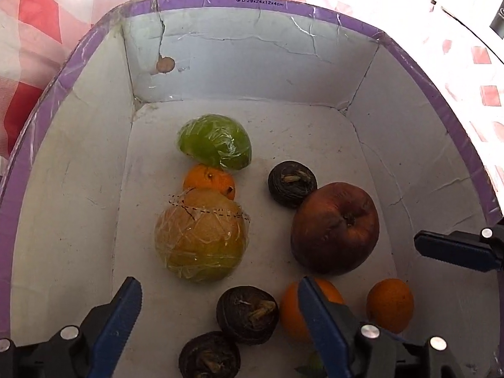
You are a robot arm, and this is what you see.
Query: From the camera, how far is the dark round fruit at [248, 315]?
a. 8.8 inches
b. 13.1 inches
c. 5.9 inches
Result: c.
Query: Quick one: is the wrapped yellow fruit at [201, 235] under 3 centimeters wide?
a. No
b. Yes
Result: a.
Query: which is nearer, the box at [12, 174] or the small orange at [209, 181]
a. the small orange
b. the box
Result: b.
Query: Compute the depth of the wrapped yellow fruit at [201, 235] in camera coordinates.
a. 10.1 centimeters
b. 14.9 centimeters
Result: b.
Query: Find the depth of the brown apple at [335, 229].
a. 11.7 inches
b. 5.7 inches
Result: b.
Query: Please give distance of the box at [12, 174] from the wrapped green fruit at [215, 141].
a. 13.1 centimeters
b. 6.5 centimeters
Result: a.
